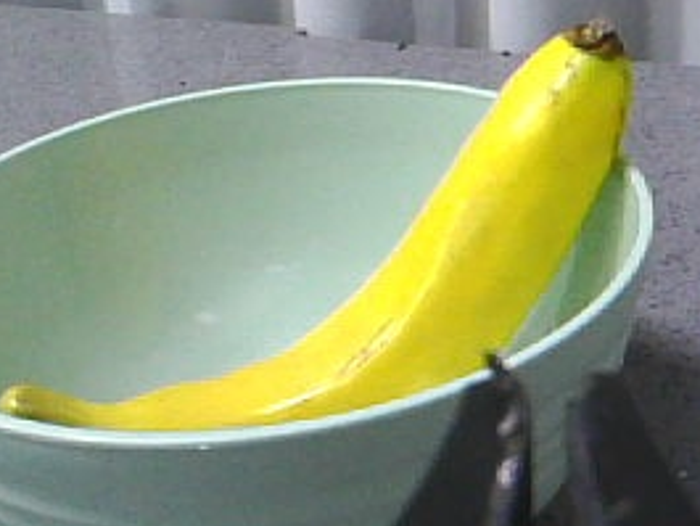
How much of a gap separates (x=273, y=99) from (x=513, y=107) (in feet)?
0.349

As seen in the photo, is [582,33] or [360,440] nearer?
[360,440]

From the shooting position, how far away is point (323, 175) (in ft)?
1.432

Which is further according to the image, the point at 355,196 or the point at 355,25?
the point at 355,25

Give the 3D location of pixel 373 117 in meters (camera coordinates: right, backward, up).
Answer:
(0.008, -0.430, 0.048)

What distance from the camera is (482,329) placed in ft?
1.187

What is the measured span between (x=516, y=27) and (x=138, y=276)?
0.375 meters

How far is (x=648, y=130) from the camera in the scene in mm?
619

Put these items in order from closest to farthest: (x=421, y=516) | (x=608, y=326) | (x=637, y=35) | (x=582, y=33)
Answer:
1. (x=421, y=516)
2. (x=608, y=326)
3. (x=582, y=33)
4. (x=637, y=35)

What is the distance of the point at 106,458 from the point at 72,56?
1.858 feet

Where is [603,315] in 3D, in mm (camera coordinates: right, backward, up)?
(57, -289, -12)

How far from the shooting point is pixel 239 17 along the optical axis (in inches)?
32.55

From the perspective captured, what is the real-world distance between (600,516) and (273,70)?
67.5cm

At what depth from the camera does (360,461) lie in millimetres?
271

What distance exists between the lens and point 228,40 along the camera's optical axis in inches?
31.64

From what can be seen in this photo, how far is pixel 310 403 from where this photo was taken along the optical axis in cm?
36.1

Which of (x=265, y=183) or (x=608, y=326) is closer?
(x=608, y=326)

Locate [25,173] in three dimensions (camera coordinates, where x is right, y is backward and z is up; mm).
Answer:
(-96, -404, 28)

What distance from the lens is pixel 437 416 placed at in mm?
270

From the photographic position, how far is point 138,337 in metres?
0.424

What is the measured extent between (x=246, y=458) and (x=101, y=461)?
29 millimetres

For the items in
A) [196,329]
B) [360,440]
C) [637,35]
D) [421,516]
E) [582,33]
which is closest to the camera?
[421,516]

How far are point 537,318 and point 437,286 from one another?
0.102 ft
